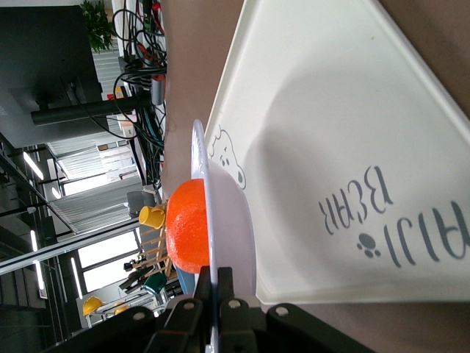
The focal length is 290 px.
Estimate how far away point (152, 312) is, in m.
0.113
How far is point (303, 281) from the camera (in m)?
0.312
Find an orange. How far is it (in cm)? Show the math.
Pixel: (186, 218)
Edge pixels: (184, 182), (189, 272)
Span in the image = √((189 - 184)² + (272 - 182)²) = 90 px
Real span ≈ 6.6 cm
Distance from the camera = focal length × real span / span in the image = 290 × 6.6 / 90 = 21.3 cm
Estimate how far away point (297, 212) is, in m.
0.287
